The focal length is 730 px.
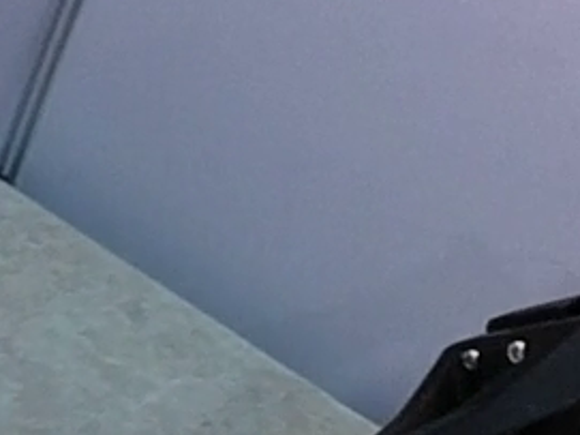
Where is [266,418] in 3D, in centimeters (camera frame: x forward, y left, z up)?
(72.9, 2.2, -20.6)

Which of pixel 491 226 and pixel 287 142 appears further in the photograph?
pixel 287 142

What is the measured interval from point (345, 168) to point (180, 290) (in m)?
0.272

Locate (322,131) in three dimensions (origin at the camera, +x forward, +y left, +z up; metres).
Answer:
(0.863, -0.039, 0.101)

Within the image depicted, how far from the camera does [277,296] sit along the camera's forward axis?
2.980 ft

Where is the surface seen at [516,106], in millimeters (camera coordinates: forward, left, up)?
(793, -256, 127)

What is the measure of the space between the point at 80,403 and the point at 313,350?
0.370 m

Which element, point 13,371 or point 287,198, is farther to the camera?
point 287,198

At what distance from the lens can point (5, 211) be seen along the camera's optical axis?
85.3cm

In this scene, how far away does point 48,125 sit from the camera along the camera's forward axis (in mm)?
973

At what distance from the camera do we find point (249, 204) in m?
0.903

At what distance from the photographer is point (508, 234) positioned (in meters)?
0.814

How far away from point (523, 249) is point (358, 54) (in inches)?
11.41

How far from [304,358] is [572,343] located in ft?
2.423

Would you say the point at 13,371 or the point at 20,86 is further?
the point at 20,86

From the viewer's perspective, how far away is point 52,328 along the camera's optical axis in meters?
0.679

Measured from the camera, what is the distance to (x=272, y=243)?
901 millimetres

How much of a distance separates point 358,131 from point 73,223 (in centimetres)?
41.6

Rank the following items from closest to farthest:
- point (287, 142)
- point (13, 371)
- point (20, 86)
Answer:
point (13, 371)
point (287, 142)
point (20, 86)

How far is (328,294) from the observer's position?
88.8cm

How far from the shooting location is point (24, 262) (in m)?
0.767

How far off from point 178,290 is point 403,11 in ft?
1.487

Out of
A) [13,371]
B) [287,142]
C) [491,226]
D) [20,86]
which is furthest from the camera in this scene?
[20,86]
